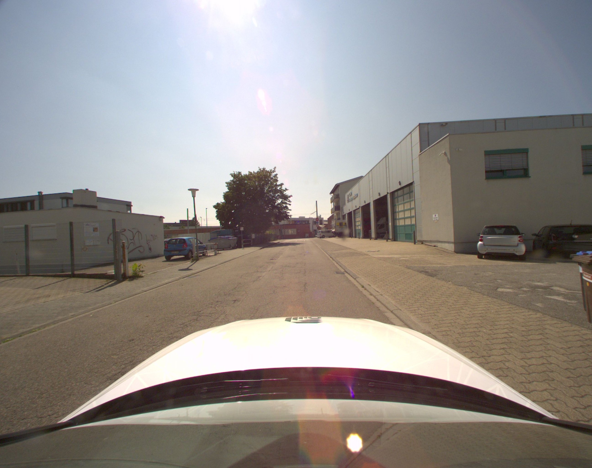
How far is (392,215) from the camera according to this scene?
2172cm

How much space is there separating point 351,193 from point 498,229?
28.3 metres

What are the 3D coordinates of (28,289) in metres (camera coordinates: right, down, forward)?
(-8.76, 1.81, 7.14)

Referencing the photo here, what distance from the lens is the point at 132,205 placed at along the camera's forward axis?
53.9 m

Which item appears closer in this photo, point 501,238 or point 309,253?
point 501,238

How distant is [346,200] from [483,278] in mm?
38799

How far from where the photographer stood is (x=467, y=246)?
12.7 metres

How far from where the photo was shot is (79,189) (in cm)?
1311

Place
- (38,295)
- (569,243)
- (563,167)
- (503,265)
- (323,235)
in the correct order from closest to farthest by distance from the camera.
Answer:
(38,295) < (503,265) < (569,243) < (563,167) < (323,235)

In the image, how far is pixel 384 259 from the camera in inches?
410

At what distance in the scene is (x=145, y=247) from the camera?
55.6ft

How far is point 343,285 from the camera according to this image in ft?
21.6

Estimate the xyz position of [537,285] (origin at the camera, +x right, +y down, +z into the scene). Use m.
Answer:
(5.52, 1.20, 5.14)

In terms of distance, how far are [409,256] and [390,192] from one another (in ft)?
38.6

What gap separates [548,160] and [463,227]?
6.08 meters

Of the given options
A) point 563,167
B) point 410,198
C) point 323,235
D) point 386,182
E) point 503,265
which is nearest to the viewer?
point 503,265

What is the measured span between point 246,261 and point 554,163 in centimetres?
1845

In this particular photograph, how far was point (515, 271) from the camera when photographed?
6823 millimetres

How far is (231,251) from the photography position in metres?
20.1

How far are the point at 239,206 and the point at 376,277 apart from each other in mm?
28784

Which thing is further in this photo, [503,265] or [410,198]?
[410,198]

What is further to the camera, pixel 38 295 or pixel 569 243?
pixel 569 243

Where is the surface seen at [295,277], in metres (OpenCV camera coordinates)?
(-0.17, 1.56, 7.73)
